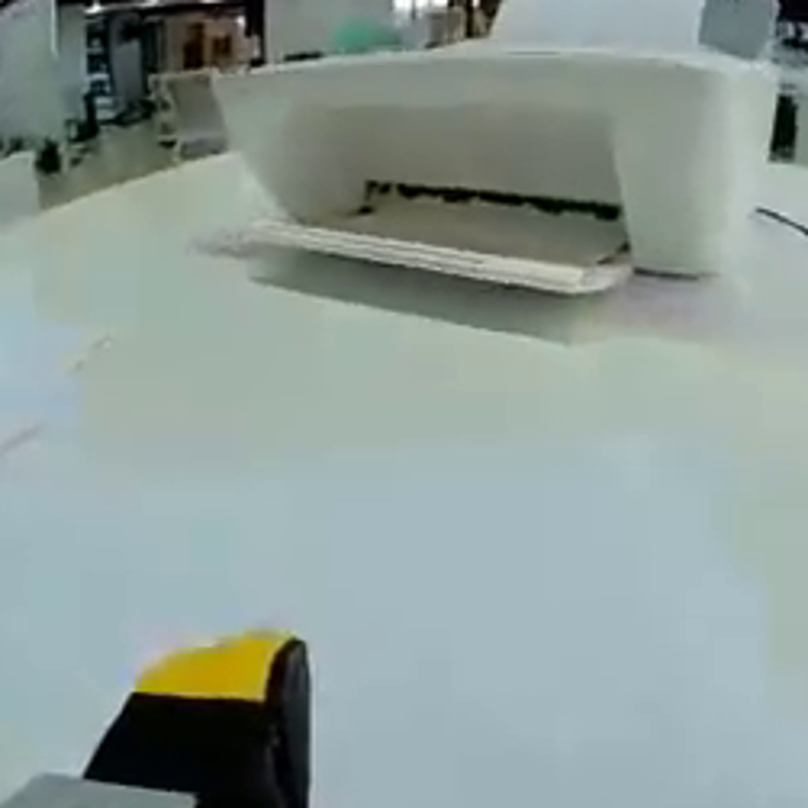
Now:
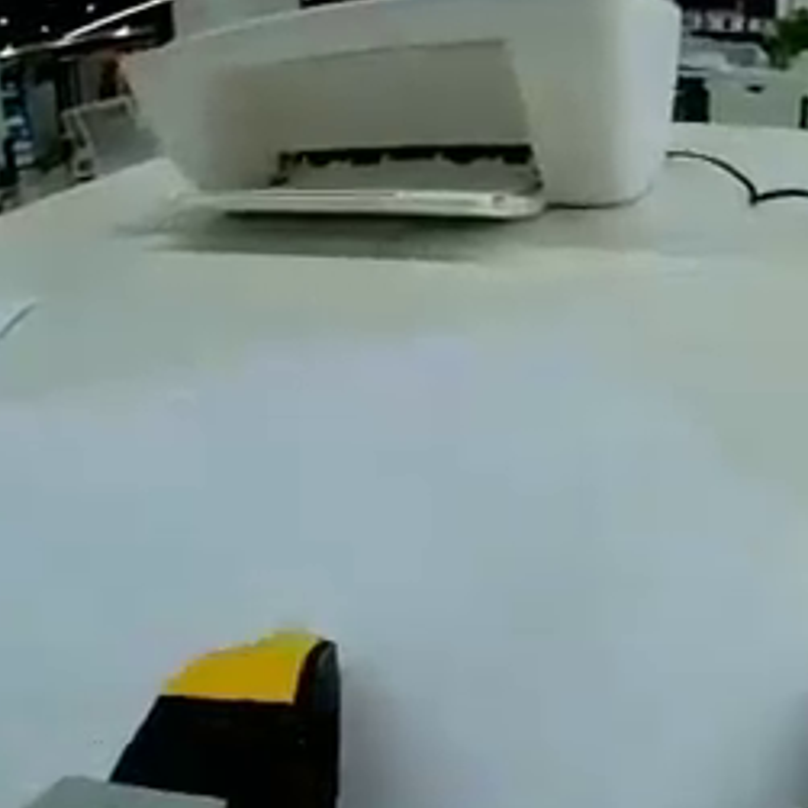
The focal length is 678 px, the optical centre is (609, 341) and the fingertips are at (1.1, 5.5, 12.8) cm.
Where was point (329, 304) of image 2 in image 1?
[411, 381]
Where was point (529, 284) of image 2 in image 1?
[607, 372]
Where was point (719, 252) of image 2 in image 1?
[798, 347]
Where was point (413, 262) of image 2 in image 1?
[494, 331]
